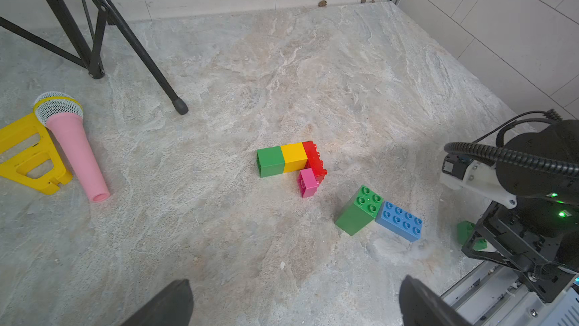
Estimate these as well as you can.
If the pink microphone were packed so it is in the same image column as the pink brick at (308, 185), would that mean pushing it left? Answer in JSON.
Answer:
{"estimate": "no"}
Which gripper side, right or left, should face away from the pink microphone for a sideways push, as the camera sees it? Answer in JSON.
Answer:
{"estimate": "right"}
